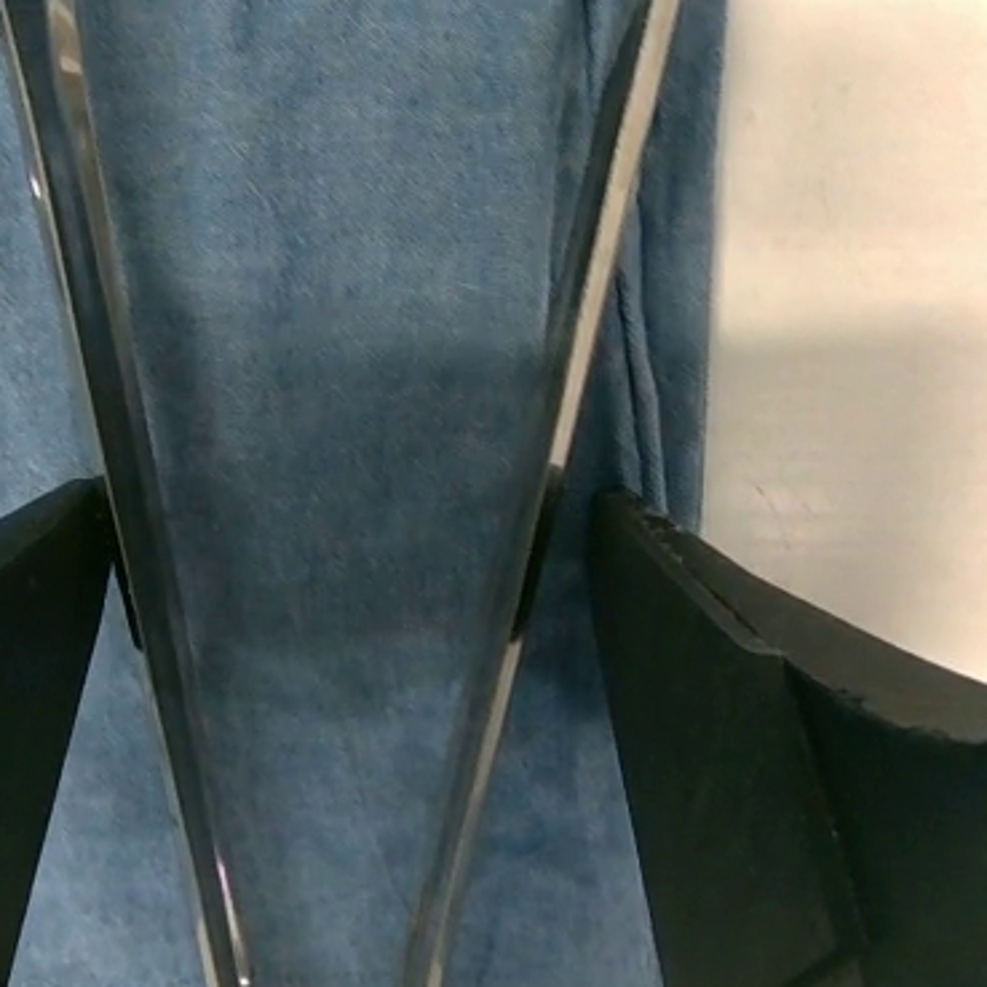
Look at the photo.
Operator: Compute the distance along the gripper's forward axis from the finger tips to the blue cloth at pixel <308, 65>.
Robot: 0.034 m.
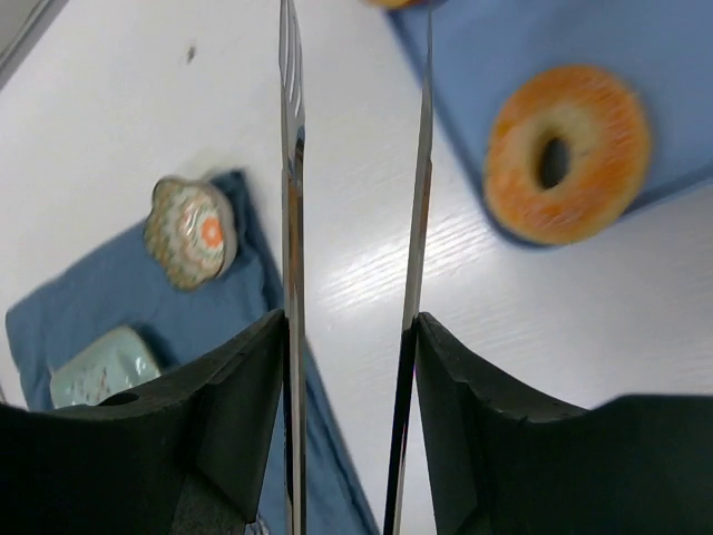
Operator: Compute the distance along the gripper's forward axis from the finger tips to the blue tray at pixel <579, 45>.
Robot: 0.179 m.
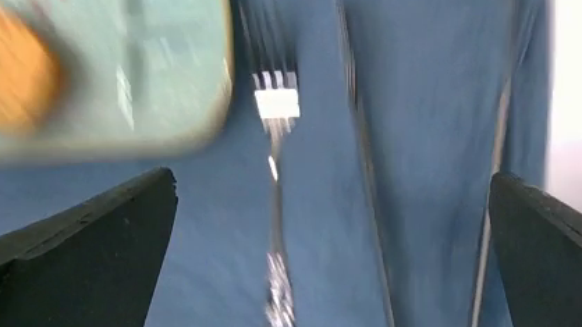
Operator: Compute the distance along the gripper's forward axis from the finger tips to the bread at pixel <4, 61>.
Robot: 0.134 m.
